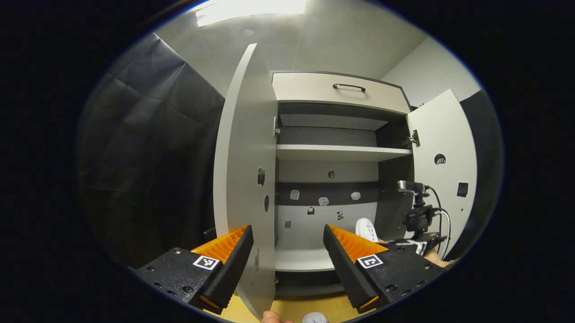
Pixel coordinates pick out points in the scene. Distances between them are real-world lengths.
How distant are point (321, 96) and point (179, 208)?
726mm

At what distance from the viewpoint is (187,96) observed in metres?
0.487

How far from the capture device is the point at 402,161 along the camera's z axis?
429mm

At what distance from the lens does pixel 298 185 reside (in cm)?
65.2

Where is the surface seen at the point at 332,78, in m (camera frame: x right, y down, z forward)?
(0.158, -0.341, 0.406)

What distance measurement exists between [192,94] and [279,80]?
17.95 inches

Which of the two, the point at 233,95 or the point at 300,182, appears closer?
the point at 233,95

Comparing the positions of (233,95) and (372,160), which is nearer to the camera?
(233,95)

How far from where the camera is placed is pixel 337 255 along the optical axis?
0.091 metres

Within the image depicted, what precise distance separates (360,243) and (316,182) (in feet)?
1.839

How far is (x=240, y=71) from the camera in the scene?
0.149 metres

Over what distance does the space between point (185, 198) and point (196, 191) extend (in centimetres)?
7.3

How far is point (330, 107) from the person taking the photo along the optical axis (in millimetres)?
419

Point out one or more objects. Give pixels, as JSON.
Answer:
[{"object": "shoe cabinet", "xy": [334, 154]}]

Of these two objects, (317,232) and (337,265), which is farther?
(317,232)

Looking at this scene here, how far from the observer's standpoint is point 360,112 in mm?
422

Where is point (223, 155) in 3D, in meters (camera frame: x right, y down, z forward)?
(-0.062, -0.008, 0.129)

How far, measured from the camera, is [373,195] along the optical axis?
62.0cm
